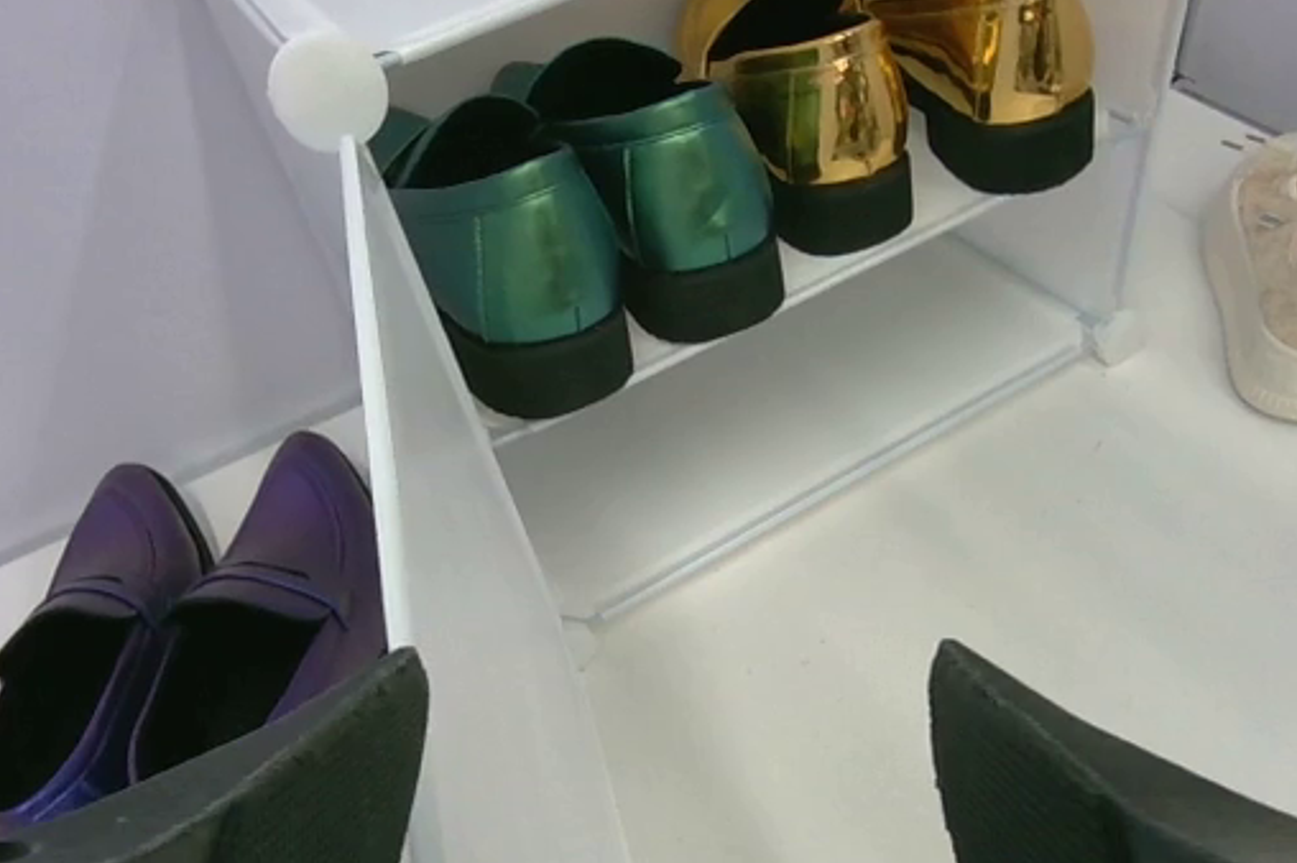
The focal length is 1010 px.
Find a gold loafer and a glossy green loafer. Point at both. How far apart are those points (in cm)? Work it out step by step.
Gold loafer: at (805, 65), depth ~ 45.9 cm
Glossy green loafer: at (662, 141), depth ~ 42.0 cm
Gap across the image ~ 8.3 cm
Depth gap = 45.9 - 42.0 = 3.9 cm
Distance = sqrt(gap across the image**2 + depth gap**2) = sqrt(8.3**2 + 3.9**2) = 9.2 cm
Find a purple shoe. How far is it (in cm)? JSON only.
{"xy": [80, 665], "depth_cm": 49.8}
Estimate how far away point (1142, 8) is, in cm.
50.2
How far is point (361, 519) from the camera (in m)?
0.58
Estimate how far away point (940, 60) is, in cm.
49.9
